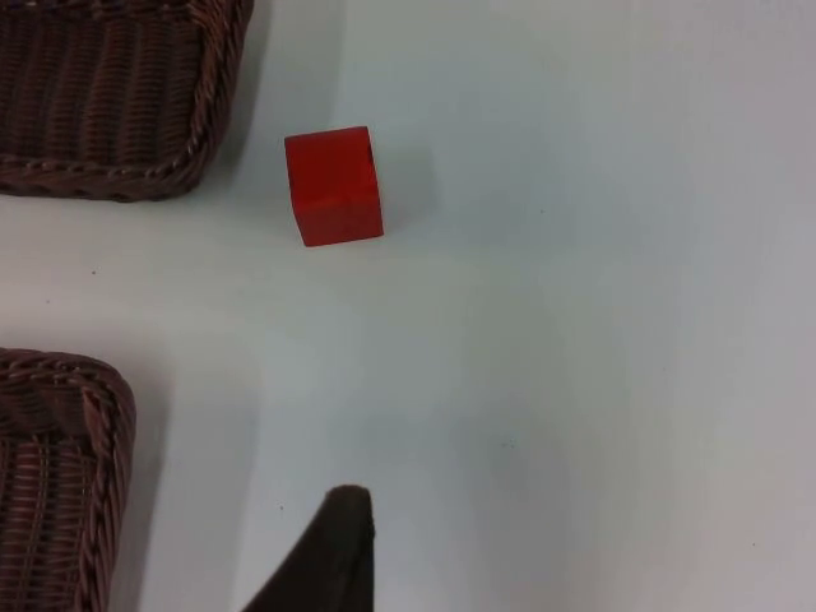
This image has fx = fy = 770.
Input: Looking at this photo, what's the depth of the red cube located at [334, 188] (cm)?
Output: approximately 43.7 cm
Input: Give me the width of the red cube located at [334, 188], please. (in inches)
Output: approximately 1.9 in
